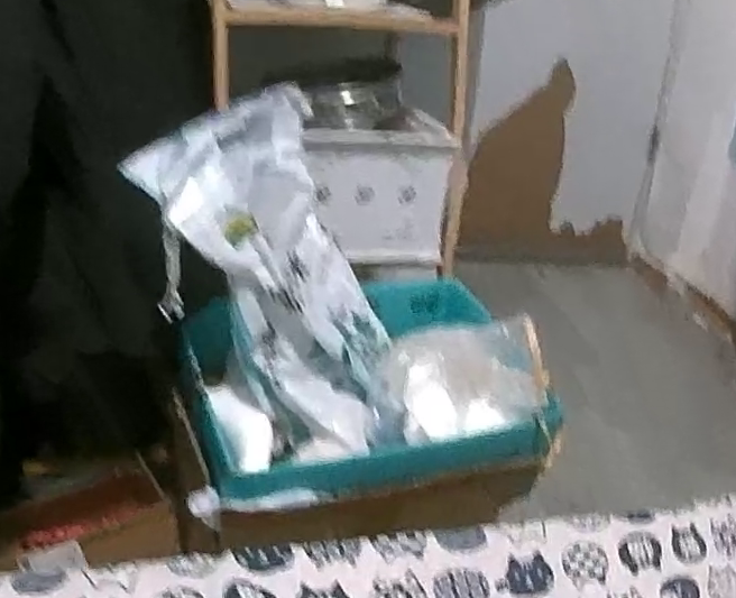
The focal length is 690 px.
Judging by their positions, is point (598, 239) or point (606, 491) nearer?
point (606, 491)

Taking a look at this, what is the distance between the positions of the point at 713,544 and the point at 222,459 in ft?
1.417

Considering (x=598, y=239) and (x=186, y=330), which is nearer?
(x=186, y=330)

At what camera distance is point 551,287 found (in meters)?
1.828

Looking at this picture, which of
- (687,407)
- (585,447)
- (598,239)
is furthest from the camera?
(598,239)

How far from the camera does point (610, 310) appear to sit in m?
1.761

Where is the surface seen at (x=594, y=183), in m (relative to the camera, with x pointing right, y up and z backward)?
(0.650, 0.355, -1.908)

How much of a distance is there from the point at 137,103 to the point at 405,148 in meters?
0.334

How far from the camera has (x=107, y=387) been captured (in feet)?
2.233

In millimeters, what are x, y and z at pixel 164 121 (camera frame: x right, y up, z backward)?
(-189, 179, -636)

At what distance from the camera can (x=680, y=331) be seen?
1.719 meters

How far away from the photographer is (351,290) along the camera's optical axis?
0.771 meters

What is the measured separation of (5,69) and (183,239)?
21.5 centimetres

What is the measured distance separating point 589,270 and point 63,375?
1.638 metres

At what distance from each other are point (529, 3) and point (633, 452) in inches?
43.27

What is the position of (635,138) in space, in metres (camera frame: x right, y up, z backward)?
(0.772, 0.495, -1.866)

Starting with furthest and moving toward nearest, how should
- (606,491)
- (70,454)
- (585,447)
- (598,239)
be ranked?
(598,239)
(585,447)
(606,491)
(70,454)

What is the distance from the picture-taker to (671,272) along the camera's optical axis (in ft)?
6.287

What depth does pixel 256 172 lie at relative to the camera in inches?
25.69

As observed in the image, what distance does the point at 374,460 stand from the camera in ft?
1.962

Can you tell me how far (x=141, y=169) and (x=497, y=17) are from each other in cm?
133.1

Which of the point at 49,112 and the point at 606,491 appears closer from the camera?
the point at 49,112

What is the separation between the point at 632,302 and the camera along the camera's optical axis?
1.827 m
